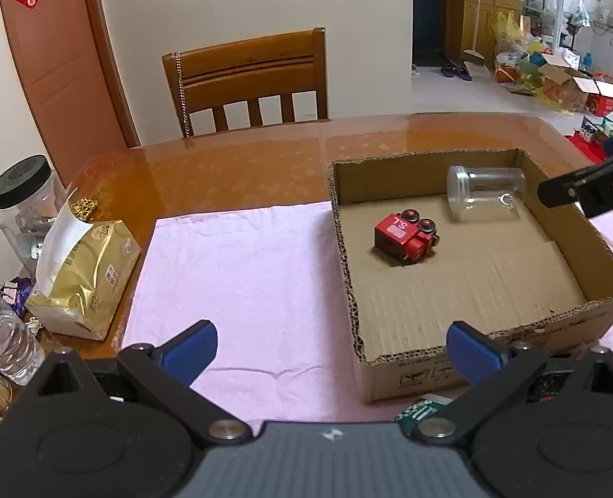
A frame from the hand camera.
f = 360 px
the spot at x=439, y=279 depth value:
32.5 cm
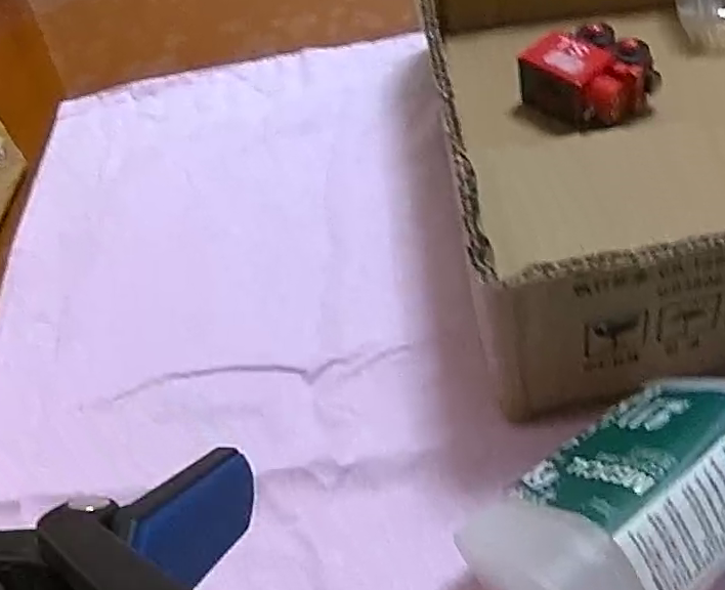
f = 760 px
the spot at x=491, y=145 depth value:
33.3 cm
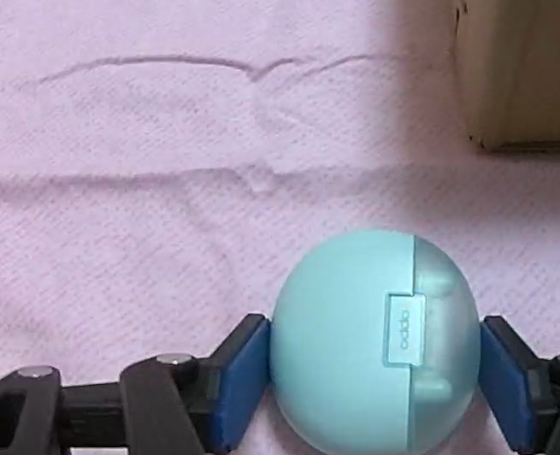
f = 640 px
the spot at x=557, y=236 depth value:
17.1 cm
